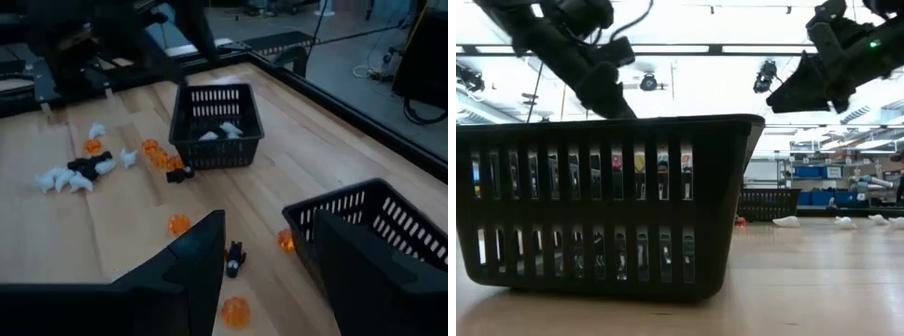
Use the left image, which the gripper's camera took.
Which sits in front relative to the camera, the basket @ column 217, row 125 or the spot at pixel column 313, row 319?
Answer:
the spot at pixel column 313, row 319
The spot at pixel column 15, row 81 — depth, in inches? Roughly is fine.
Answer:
25 in
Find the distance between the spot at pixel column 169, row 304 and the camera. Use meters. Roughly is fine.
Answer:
0.05 m
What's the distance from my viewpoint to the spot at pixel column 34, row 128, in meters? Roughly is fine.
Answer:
0.50 m
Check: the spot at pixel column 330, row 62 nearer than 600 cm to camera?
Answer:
yes
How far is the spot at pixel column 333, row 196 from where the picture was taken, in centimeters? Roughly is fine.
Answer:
28 cm
